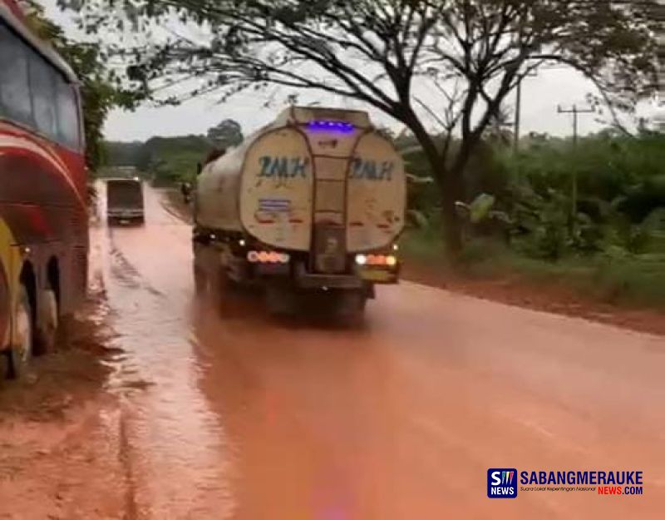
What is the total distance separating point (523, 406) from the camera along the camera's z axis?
9.57 m

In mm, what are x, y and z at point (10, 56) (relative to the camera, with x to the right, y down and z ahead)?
(-2818, -1782, 9508)

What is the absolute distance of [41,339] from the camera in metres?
11.4

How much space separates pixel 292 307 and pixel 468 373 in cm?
553

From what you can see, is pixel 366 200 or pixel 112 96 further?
pixel 112 96

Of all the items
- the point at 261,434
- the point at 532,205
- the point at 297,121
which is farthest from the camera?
the point at 532,205

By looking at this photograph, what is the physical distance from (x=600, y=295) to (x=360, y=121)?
630 cm

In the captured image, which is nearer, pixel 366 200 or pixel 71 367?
pixel 71 367

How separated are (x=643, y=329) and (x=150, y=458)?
10.1 meters

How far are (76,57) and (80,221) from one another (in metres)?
11.0

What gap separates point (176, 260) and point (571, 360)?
63.0 ft

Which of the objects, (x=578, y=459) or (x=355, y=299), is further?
(x=355, y=299)

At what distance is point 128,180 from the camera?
54125 mm

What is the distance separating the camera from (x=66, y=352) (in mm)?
12266

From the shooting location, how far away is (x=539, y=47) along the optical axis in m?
23.1

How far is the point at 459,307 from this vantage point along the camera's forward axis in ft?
63.5

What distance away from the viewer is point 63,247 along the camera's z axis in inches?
489

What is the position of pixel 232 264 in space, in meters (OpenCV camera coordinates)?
(-1.50, 0.06, 16.31)

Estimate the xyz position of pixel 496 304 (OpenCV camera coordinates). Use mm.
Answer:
(3002, 821, 19875)

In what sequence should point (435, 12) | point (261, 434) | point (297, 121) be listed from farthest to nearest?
point (435, 12) > point (297, 121) > point (261, 434)

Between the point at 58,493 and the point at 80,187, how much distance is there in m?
7.56

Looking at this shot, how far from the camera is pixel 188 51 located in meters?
23.8

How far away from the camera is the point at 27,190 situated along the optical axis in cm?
995
